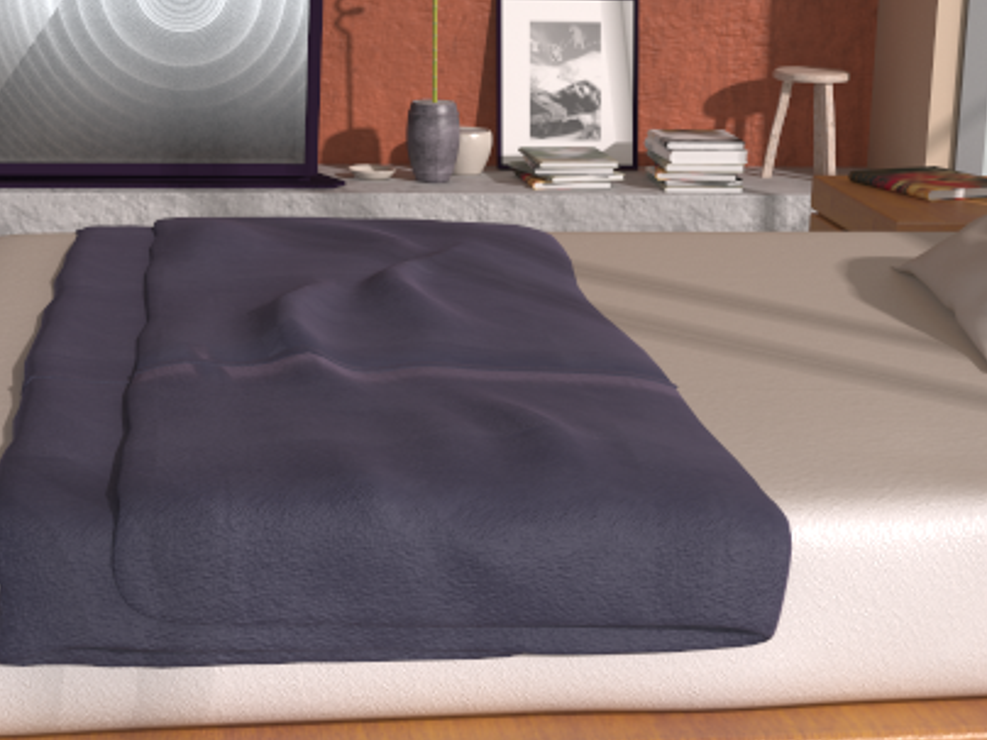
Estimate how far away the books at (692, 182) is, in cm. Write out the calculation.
Endpoints: (655, 182), (744, 185)
Actual size ≈ 27.6 cm
Size in the image = sqrt((744 - 655)^2 + (185 - 182)^2) = 89 px
Focal length ≈ 2170 px
Depth = focal length * actual size / size in the image = 2170 * 27.6 / 89 = 672.9 cm
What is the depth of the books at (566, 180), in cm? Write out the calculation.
Endpoints: (520, 177), (615, 179)
Actual size ≈ 29.5 cm
Size in the image = sqrt((615 - 520)^2 + (179 - 177)^2) = 95 px
Depth = focal length * actual size / size in the image = 2170 * 29.5 / 95 = 673.8 cm
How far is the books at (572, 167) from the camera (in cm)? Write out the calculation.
Endpoints: (529, 167), (615, 168)
Actual size ≈ 26.8 cm
Size in the image = sqrt((615 - 529)^2 + (168 - 167)^2) = 86 px
Depth = focal length * actual size / size in the image = 2170 * 26.8 / 86 = 676.2 cm
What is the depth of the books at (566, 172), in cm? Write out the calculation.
Endpoints: (513, 170), (620, 175)
Actual size ≈ 33.0 cm
Size in the image = sqrt((620 - 513)^2 + (175 - 170)^2) = 107 px
Depth = focal length * actual size / size in the image = 2170 * 33.0 / 107 = 669.3 cm
